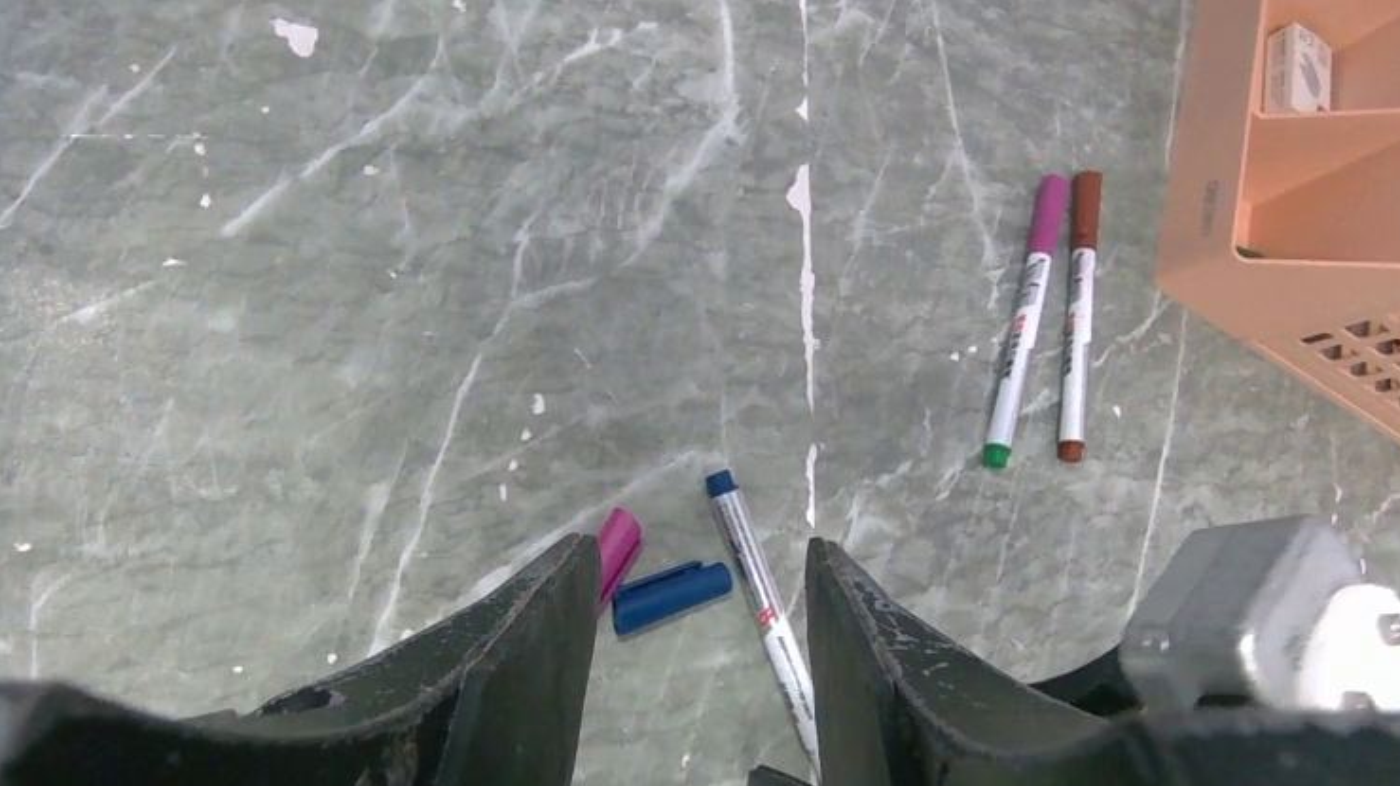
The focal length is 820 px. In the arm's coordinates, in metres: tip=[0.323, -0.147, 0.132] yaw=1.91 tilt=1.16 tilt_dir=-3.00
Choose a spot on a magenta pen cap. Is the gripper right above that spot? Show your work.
Magenta pen cap: at (618, 536)
Spot straight below the gripper: (556, 592)
Offset right in the picture ~ 0.017 m
Offset up in the picture ~ 0.017 m
Picture right, in the arm's axes = (cos(yaw), sin(yaw)) = (cos(1.91), sin(1.91)) = (-0.333, 0.943)
Picture up, in the arm's axes = (-sin(yaw), cos(yaw)) = (-0.943, -0.333)
Move = offset right * picture right + offset up * picture up = 0.017 * (-0.333, 0.943) + 0.017 * (-0.943, -0.333) = (-0.022, 0.010) m
New position = tip + move = (0.323, -0.147) + (-0.022, 0.010) = (0.301, -0.137) m
Distance to move = sqrt((-0.022)**2 + 0.010**2) = 0.024 m
Lined up (within 0.02 m)? 0.024 >= 0.02, so no
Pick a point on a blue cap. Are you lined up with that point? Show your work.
Blue cap: at (658, 595)
Spot straight below the gripper: (556, 592)
Offset right in the picture ~ -0.019 m, after correcting for the viewing angle (in raw pixels, the point is right of the landing spot)
Offset up in the picture ~ -0.010 m
Picture right, in the arm's axes = (cos(yaw), sin(yaw)) = (cos(1.91), sin(1.91)) = (-0.333, 0.943)
Picture up, in the arm's axes = (-sin(yaw), cos(yaw)) = (-0.943, -0.333)
Move = offset right * picture right + offset up * picture up = -0.019 * (-0.333, 0.943) + (-0.010) * (-0.943, -0.333) = (0.016, -0.015) m
New position = tip + move = (0.323, -0.147) + (0.016, -0.015) = (0.339, -0.162) m
Distance to move = sqrt(0.016**2 + (-0.015)**2) = 0.022 m
Lined up (within 0.02 m)? 0.022 >= 0.02, so no
